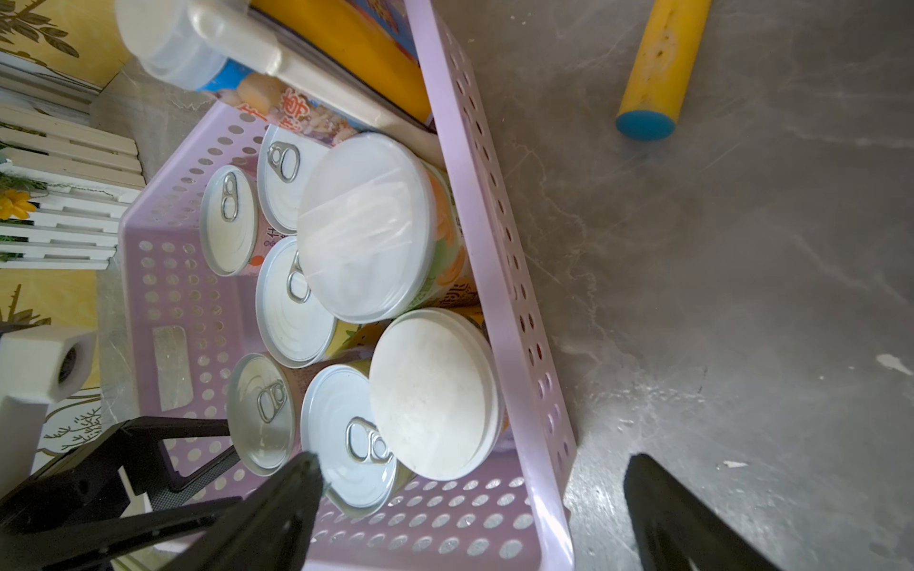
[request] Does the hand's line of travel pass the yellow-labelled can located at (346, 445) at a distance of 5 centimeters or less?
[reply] No
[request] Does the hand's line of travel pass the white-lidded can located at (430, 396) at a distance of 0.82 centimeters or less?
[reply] No
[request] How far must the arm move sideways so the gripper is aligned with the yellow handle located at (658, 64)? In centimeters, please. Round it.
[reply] About 9 centimeters right.
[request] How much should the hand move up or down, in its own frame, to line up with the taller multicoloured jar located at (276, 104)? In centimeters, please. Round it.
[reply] It's 9 centimeters up.
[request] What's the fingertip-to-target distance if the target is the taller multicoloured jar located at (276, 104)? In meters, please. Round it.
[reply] I estimate 0.14 meters.
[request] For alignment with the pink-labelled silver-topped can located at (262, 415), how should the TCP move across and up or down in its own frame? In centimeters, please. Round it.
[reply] It's 14 centimeters left and 9 centimeters down.
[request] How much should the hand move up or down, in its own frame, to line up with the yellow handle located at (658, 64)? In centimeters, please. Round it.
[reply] The gripper's vertical error to the yellow handle located at (658, 64), expressed in its own frame, is 11 centimeters up.
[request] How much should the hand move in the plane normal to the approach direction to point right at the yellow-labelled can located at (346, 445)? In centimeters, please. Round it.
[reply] Move the gripper 7 centimeters left and 6 centimeters down.
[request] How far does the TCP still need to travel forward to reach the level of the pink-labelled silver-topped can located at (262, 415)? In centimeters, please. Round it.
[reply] About 10 centimeters along the axis.
